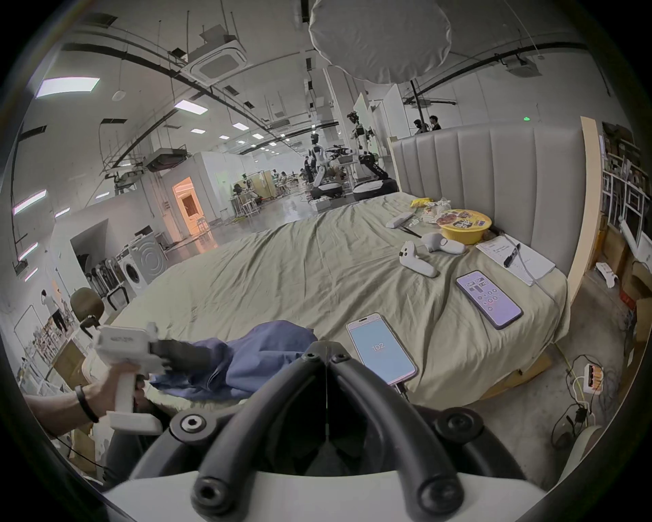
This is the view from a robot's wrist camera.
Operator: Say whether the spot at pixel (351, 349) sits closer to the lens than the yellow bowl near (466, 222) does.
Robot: yes
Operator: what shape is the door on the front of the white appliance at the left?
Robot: it's round.
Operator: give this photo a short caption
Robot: gripper's view over a bed in a big workshop
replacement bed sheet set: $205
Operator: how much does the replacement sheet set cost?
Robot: $205
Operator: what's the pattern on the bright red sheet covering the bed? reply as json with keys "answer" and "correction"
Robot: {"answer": "no pattern, it's plain", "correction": "the sheet is a pale green, not bright red"}
